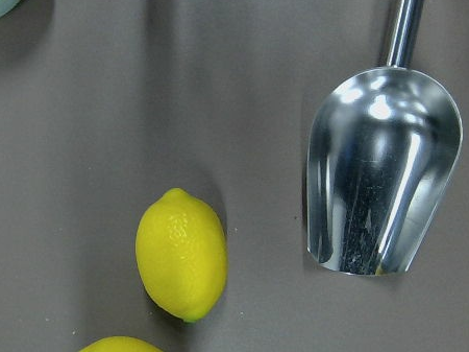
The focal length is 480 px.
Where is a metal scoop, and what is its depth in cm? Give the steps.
Pixel: (386, 133)
Edges: (340, 85), (461, 134)
Size in the image = √((461 − 340)² + (134 − 85)²) = 131 px
Physical size ≈ 8.4 cm
Depth = focal length × physical size ÷ size in the image = 480 × 8.4 ÷ 131 = 30.8 cm
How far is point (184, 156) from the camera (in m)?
0.381
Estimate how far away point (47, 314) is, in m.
0.391
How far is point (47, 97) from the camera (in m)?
0.398
